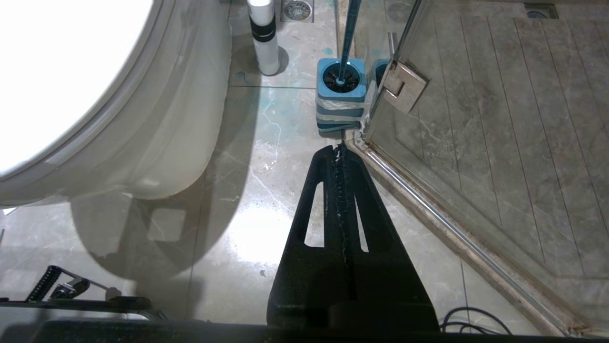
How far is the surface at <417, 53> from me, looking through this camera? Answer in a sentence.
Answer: The camera depth at the surface at <417, 53> is 43.4 cm.
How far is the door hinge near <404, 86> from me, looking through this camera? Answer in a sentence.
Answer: The camera depth at the door hinge near <404, 86> is 49.4 cm.
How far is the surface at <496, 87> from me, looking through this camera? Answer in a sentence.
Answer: The camera depth at the surface at <496, 87> is 38.6 cm.
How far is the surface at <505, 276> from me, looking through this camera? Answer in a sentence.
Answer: The camera depth at the surface at <505, 276> is 62.3 cm.
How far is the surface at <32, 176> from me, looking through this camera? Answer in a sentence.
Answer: The camera depth at the surface at <32, 176> is 31.2 cm.
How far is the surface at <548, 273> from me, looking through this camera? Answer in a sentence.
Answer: The camera depth at the surface at <548, 273> is 55.9 cm.
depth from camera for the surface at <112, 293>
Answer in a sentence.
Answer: The photo places the surface at <112, 293> at a depth of 64.1 cm.
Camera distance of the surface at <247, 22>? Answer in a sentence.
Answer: By my estimate, the surface at <247, 22> is 89.5 cm from the camera.
